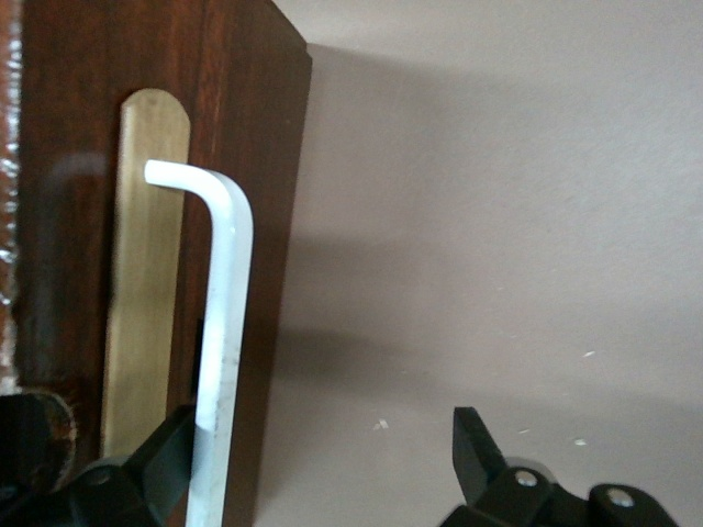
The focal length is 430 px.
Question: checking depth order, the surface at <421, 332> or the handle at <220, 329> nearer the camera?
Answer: the handle at <220, 329>

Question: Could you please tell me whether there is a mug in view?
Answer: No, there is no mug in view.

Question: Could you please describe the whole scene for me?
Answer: A white, curved handle stands in front of a gold-coloured plate on a dark brown, wood-like panel at the left. A plain pale surface with a soft shadow and a few small bright flecks fills the right side. Black gripper parts reach in from the bottom of the picture.

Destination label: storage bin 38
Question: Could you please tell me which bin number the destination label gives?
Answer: The label gives bin number 38.

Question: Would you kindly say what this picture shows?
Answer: It shows a close view of a white handle on a dark brown, wood-like panel, with black gripper parts at the bottom edge.

